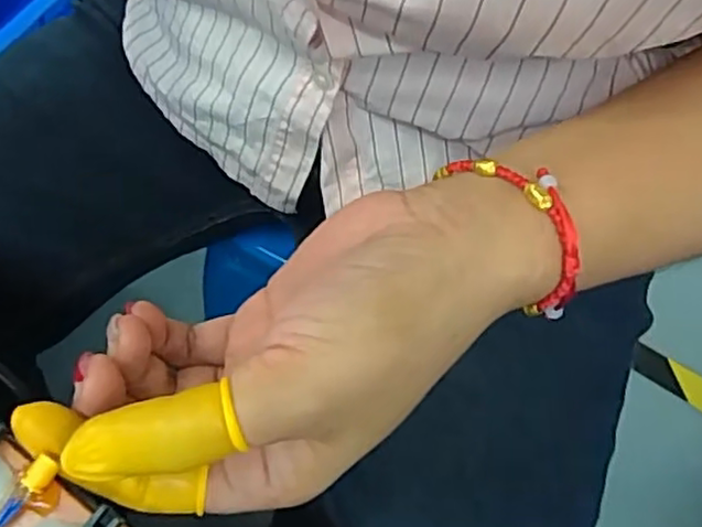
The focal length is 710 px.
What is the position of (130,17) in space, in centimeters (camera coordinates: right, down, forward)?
(-14.5, -16.2, 45.3)

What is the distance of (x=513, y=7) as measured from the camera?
231 millimetres

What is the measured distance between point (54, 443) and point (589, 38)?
21.8cm

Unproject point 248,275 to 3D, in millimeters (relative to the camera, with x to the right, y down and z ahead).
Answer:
(-85, 9, 583)

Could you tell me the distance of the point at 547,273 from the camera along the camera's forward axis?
223 millimetres

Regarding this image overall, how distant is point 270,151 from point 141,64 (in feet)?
0.370

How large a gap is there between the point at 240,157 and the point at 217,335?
0.185m

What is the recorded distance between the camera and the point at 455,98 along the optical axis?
343 millimetres

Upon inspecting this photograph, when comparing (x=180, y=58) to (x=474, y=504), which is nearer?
(x=474, y=504)

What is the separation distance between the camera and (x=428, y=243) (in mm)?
210

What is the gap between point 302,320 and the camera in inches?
7.79

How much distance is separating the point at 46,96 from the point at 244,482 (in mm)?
346

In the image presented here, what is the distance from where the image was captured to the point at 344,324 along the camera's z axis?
0.639 feet

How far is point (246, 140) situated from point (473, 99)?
0.137 meters

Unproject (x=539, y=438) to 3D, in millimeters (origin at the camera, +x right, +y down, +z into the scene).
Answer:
(96, 89, 373)

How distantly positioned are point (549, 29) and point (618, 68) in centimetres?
12.7

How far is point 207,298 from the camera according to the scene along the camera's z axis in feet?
2.093

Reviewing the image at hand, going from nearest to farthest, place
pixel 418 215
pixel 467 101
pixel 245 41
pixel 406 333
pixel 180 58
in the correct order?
1. pixel 406 333
2. pixel 418 215
3. pixel 467 101
4. pixel 245 41
5. pixel 180 58

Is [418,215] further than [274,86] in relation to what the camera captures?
No

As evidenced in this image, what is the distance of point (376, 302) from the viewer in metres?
0.197

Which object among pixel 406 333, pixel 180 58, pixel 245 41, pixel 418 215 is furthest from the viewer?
pixel 180 58

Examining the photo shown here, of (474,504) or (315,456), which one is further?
(474,504)

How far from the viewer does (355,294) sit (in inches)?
7.85
